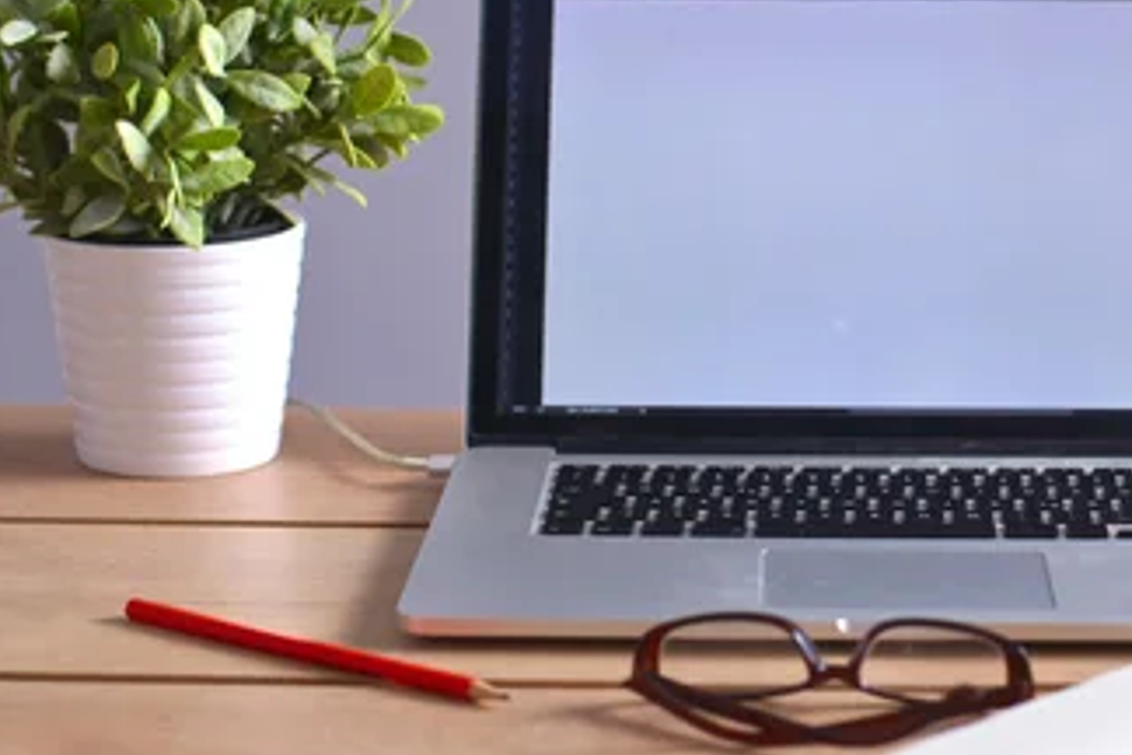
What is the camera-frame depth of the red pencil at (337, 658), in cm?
93.8
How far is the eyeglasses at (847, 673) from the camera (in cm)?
91.4
